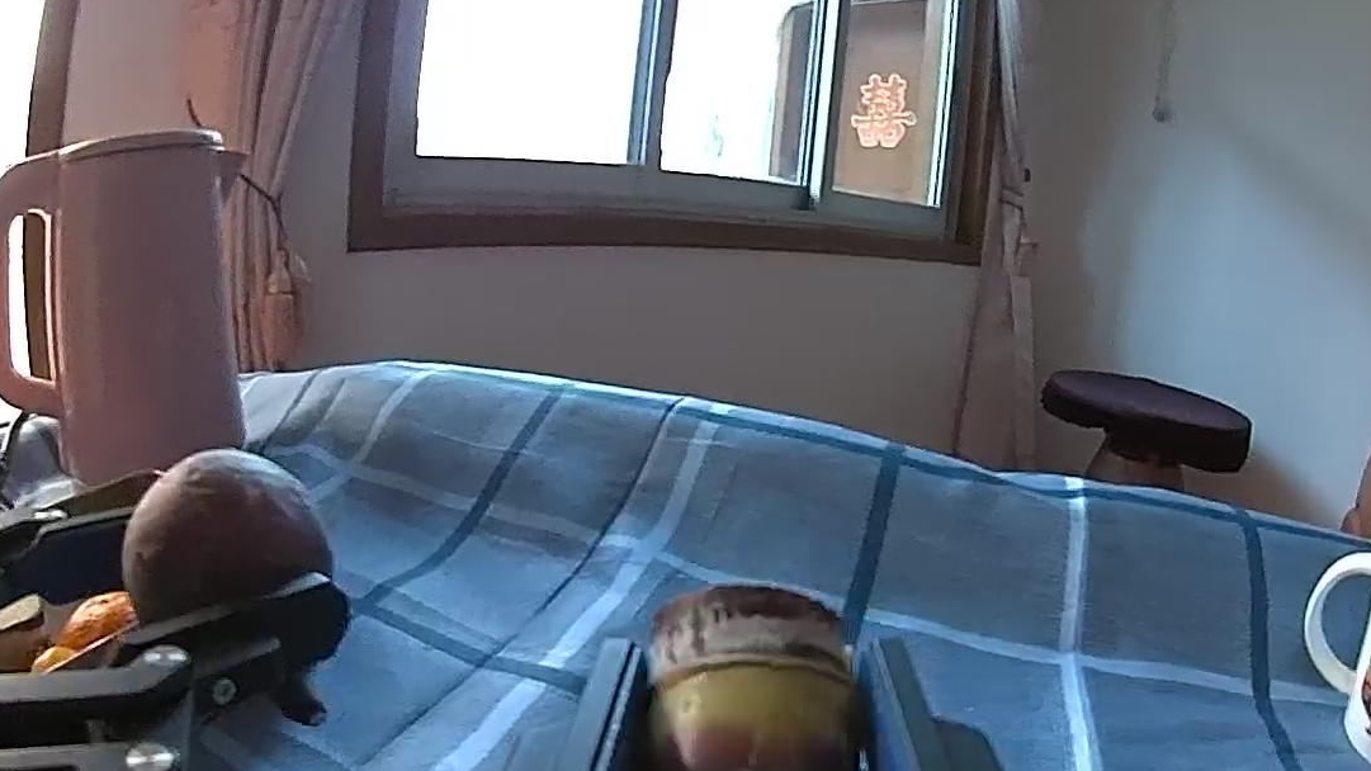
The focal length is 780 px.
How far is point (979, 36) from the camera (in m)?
2.085
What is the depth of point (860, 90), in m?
1.968
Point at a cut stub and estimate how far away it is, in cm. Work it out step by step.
Position in the image: (751, 715)
Endpoints: (652, 702), (855, 717)
Size in pixels = sqrt((855 - 652)^2 + (717 - 702)^2) = 204 px
Physical size ≈ 2.9 cm
Distance = focal length * physical size / size in pixels = 780 * 2.9 / 204 = 11.1 cm
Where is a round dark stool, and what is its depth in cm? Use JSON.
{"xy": [1159, 429], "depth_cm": 181.5}
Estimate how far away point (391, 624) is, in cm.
30.9
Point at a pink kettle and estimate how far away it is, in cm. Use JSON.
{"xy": [145, 383], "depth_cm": 36.6}
